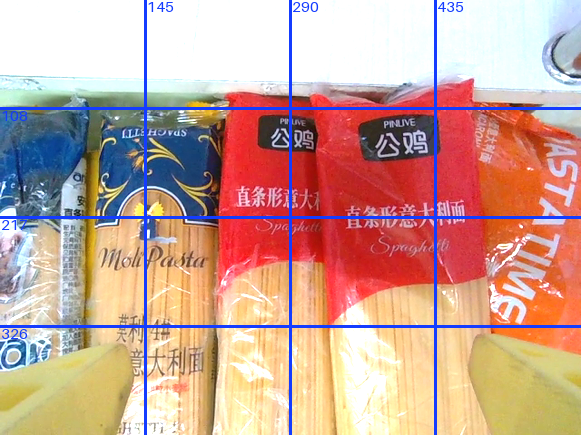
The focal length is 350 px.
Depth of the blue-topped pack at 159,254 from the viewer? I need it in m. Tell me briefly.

The depth of the blue-topped pack at 159,254 is 0.199 meters.

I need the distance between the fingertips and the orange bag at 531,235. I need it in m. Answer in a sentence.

The Euclidean distance from the gripper fingertips to the orange bag at 531,235 is 0.159 meters.

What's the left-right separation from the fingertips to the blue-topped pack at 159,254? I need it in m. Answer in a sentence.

Compared with the fingertips, the blue-topped pack at 159,254 sits off to the side by 0.077 meters left.

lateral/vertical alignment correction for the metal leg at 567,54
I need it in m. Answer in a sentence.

The alignment correction needed for the metal leg at 567,54 in the gripper's own frame is 0.144 meters right and 0.073 meters up.

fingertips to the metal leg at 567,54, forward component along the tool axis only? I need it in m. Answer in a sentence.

Along the gripper's pointing direction, the metal leg at 567,54 lies ahead of the fingertips by 0.136 meters.

